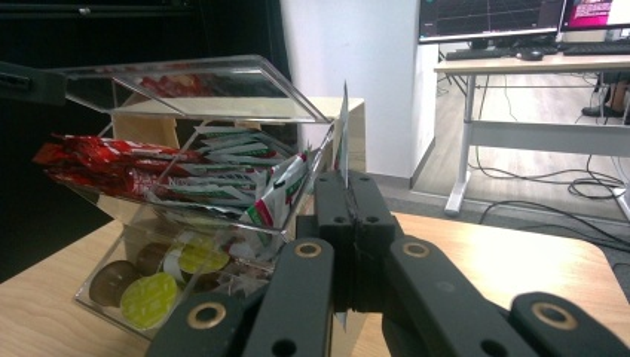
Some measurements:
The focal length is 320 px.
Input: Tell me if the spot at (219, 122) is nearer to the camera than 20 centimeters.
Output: no
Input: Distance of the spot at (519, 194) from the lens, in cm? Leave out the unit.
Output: 179.5
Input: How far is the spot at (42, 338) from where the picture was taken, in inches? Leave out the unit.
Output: 15.4
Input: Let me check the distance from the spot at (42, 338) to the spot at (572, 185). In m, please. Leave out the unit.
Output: 2.302
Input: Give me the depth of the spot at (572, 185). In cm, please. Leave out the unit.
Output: 181.9
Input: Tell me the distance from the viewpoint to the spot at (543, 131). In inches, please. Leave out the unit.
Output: 63.5
